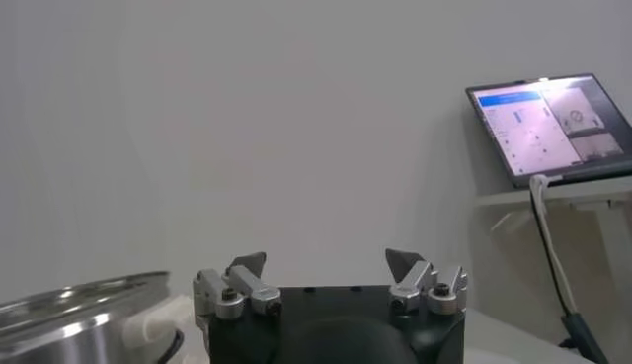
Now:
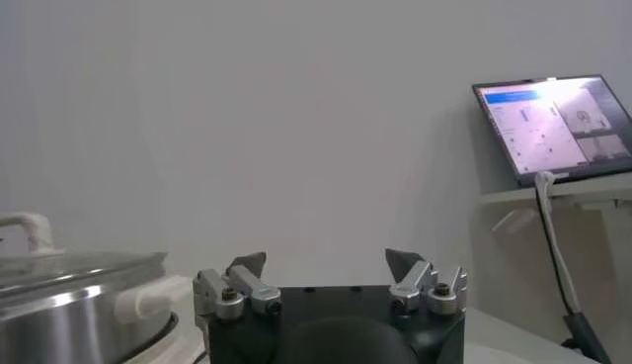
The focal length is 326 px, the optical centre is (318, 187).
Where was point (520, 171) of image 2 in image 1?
[515, 173]
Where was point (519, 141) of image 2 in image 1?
[514, 143]
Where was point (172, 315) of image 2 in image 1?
[177, 332]
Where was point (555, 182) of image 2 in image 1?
[549, 185]
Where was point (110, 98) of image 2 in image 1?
[107, 114]
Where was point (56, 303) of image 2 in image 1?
[67, 334]
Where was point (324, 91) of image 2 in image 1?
[319, 99]
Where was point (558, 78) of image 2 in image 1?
[550, 78]
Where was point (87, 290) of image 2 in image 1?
[95, 319]
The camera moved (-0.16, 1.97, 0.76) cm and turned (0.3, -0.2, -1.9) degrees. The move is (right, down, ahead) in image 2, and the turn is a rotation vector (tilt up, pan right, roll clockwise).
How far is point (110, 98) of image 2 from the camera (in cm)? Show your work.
Match in image 1: (107, 114)
Lens distortion: small
Without the rotation = (107, 114) rotated by (-0.3, 0.2, 1.9) degrees = (111, 109)
Shift in y = 109 − 98 = 11 px
Pixels from centre = 109 − 187 = -78 px
Depth = (focal length × move down − pixels from centre × move ahead) / shift = (326 × 1.97 − (-78) × 0.76) / 11 = (642.22 − (-59.28)) / 11 = 701.5 / 11 = 63.8 cm
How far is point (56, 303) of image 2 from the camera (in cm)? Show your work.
Match in image 1: (67, 334)
Lens distortion: small
Without the rotation = (67, 334) rotated by (-0.3, 0.2, 1.9) degrees = (63, 327)
Shift in y = 327 − 303 = 24 px
Pixels from centre = 327 − 187 = 140 px
Depth = (focal length × move down − pixels from centre × move ahead) / shift = (326 × 1.97 − 140 × 0.76) / 24 = (642.22 − 106.4) / 24 = 535.82 / 24 = 22.3 cm
